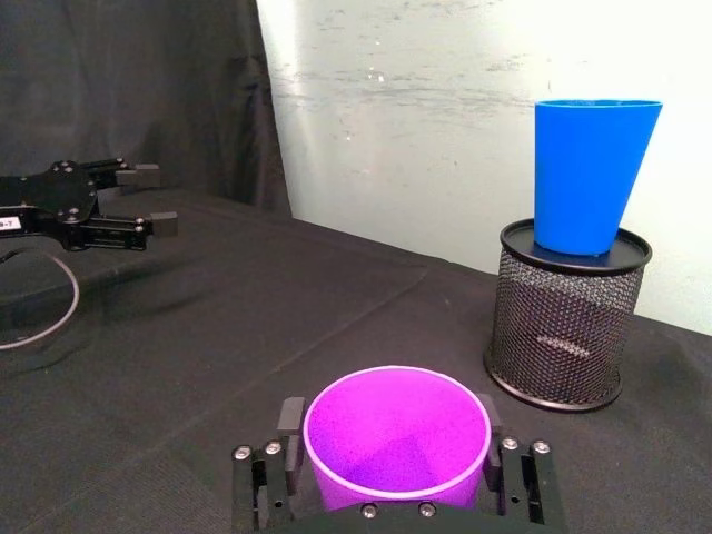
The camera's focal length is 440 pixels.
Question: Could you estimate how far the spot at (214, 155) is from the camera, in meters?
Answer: 0.873 m

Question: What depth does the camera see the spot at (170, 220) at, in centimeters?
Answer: 33.4 cm

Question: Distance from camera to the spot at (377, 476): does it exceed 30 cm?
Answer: no

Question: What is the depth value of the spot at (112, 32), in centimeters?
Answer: 71.2 cm

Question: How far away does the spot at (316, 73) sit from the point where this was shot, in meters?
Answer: 0.906 m

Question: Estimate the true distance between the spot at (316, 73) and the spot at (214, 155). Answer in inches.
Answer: 10.7 in

